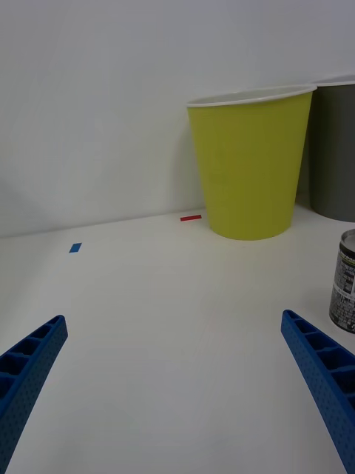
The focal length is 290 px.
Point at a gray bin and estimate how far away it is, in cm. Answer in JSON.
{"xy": [332, 115], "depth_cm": 45.1}
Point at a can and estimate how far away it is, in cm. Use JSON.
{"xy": [342, 309], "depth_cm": 30.4}
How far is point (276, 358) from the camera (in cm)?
29.4
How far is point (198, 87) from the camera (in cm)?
54.8
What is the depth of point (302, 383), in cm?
26.4
